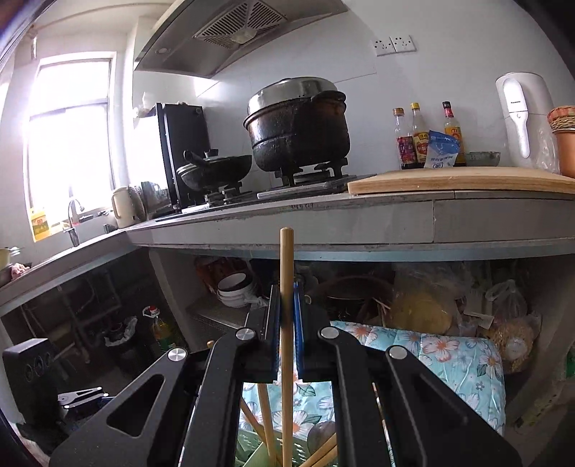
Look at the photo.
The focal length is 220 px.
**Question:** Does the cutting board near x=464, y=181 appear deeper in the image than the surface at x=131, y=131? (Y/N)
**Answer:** N

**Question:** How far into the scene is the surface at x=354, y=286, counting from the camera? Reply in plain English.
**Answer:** The surface at x=354, y=286 lies at roughly 65.7 cm from the camera.

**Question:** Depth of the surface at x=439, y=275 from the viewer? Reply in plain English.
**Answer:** The scene depth at the surface at x=439, y=275 is 36.1 cm.

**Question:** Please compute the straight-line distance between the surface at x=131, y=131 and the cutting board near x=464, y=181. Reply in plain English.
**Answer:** A straight line from the surface at x=131, y=131 to the cutting board near x=464, y=181 would be 172.9 cm long.

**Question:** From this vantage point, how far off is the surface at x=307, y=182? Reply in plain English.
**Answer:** Seen from the camera, the surface at x=307, y=182 lies at a depth of 57.3 cm.

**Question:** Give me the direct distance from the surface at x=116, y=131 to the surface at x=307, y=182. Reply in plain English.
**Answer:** The surface at x=116, y=131 and the surface at x=307, y=182 are 161.5 cm apart.

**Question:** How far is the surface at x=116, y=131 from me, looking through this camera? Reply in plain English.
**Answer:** From where the picture was taken, the surface at x=116, y=131 is about 117.5 cm away.

